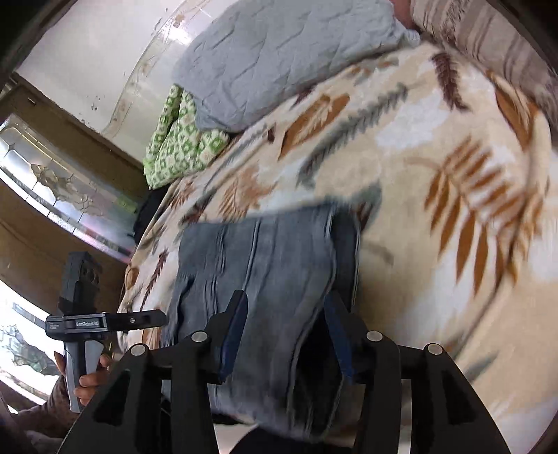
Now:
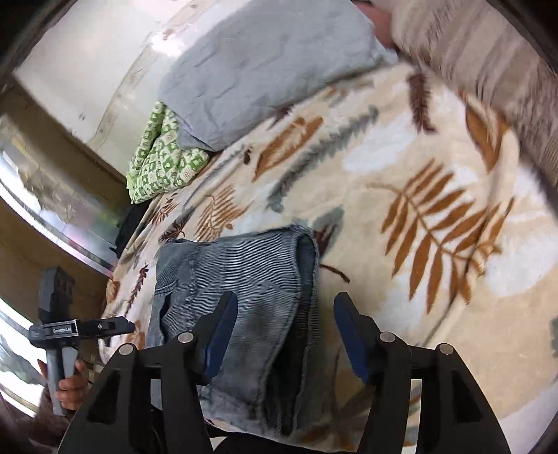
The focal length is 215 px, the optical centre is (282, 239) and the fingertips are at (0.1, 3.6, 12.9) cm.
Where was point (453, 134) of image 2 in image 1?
[486, 113]
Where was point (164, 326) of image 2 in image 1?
[183, 312]
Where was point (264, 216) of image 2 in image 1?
[294, 194]
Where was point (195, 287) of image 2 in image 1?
[225, 269]
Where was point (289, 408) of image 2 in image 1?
[324, 401]
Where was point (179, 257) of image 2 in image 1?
[202, 239]
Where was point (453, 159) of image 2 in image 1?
[489, 137]
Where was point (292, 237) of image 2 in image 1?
[326, 215]
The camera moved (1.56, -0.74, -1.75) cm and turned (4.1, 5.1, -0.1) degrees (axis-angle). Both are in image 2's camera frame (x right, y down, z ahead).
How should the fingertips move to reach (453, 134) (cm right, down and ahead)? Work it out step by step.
In image 1: (486, 113)
Lens distortion: too large to triangulate
Depth ≈ 17.0 cm
Right of the camera ≈ 20.0 cm
Down from the camera ≈ -12.3 cm
From the fingertips = (right, down, depth) − fingertips = (20.0, -12.3, 17.0) − (0.1, 3.6, 12.9) = (19.9, -15.9, 4.1) cm
Between the fingers? no
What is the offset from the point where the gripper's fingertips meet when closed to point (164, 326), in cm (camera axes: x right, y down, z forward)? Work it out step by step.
In image 1: (183, 312)
Lens distortion: too large to triangulate
Depth ≈ 19.3 cm
Right of the camera ≈ -12.8 cm
Down from the camera ≈ 9.4 cm
From the fingertips = (right, down, depth) − fingertips = (-12.8, 9.4, 19.3) − (0.1, 3.6, 12.9) = (-12.9, 5.8, 6.4) cm
Between the fingers? no
